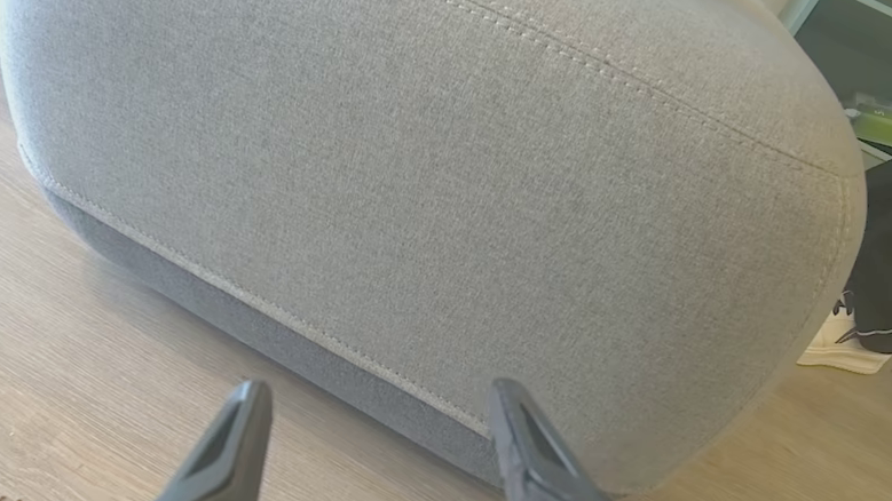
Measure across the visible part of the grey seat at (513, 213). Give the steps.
Physical size ≈ 53.2 cm
Endpoints: (60, 213), (861, 213)
Size in the image = 861 - 60 = 801 px
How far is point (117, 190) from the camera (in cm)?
40.1
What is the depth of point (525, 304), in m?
0.308
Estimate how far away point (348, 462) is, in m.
0.466
